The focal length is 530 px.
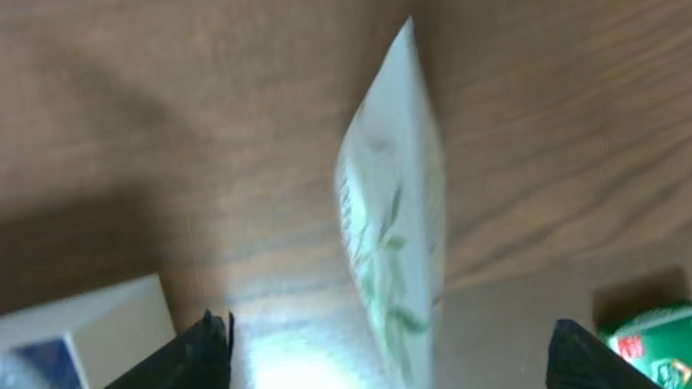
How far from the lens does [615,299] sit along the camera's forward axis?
0.299 meters

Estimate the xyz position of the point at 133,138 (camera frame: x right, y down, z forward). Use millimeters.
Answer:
(-118, -32, 301)

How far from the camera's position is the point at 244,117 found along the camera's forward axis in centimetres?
29.7

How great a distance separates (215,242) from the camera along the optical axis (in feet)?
1.000

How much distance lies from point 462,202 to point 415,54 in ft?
0.289

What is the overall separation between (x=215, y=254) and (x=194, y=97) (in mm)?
89

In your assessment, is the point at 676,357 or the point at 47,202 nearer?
the point at 676,357

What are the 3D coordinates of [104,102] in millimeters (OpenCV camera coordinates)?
(-134, -52, 299)

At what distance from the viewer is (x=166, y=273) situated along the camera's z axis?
308 mm

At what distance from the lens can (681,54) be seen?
283 mm

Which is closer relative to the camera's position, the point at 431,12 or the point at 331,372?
the point at 431,12

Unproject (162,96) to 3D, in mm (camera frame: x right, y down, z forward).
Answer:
(-102, -55, 298)

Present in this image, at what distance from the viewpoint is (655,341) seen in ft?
0.893

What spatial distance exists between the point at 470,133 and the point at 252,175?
0.412 ft

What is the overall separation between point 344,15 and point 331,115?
0.056m

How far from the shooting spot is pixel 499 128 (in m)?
0.292

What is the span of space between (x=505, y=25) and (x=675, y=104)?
0.110 metres

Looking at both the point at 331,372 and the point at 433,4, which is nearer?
the point at 433,4

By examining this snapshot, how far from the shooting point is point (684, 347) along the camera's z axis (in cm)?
27.1

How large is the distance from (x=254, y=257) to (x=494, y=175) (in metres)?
0.145

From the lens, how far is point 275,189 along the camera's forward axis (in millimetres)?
300
